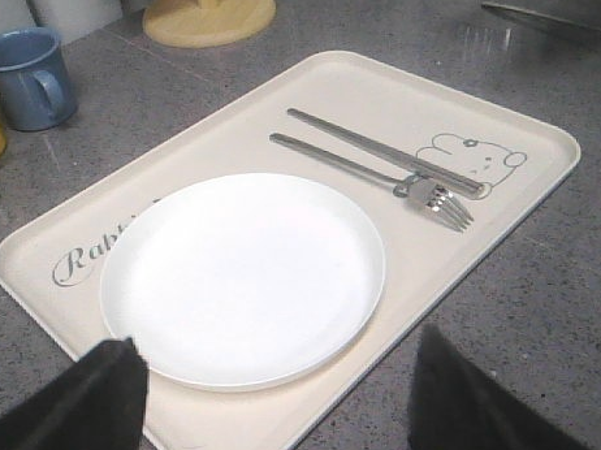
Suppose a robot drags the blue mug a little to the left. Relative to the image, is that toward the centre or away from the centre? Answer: Away from the centre.
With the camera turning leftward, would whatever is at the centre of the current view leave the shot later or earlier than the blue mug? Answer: Earlier.
